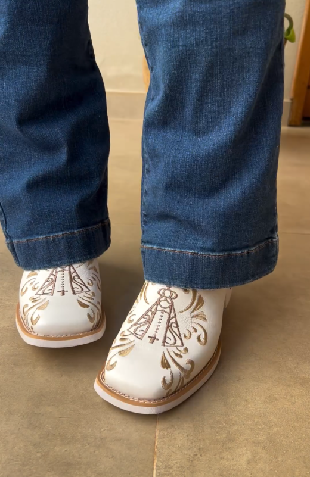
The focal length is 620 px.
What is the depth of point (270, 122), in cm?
63.8
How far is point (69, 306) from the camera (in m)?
0.715
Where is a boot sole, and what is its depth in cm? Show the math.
Position in the image: (158, 402)
Edges: (105, 400), (210, 376)
Size in pixels = √((210 - 105)² + (400 - 376)²) = 108 px
Real size ≈ 11.4 cm
Distance = focal length × real size / size in pixels = 620 × 11.4 / 108 = 65.4 cm
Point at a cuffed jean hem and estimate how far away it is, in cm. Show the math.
Position in the image: (208, 267)
Edges: (145, 269), (276, 263)
Size in pixels = √((276 - 145)² + (269 - 263)²) = 131 px
Real size ≈ 14.5 cm
Distance = focal length × real size / size in pixels = 620 × 14.5 / 131 = 68.6 cm
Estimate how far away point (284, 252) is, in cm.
95.9
